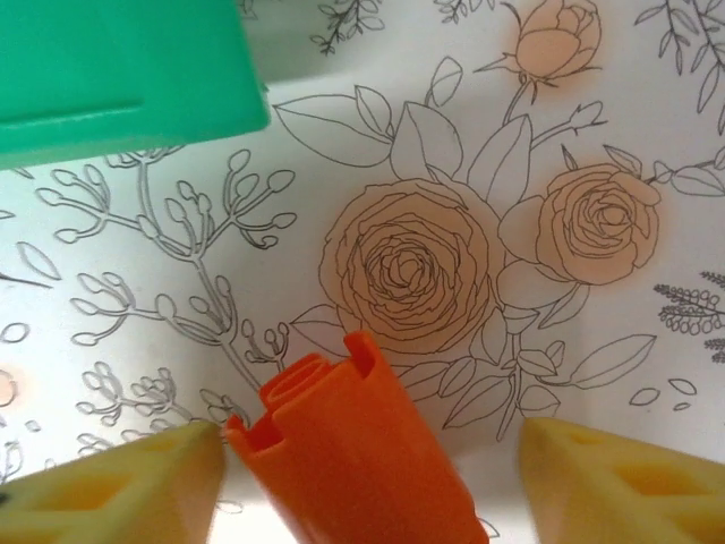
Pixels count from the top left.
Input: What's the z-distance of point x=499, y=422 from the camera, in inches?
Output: 3.9 in
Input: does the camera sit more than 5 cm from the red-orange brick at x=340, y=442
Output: yes
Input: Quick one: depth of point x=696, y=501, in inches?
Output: 2.3 in
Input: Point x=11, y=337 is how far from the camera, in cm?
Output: 9.8 cm
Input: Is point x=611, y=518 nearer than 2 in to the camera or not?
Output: no
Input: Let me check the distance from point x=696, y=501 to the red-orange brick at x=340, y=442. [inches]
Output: 2.1 in
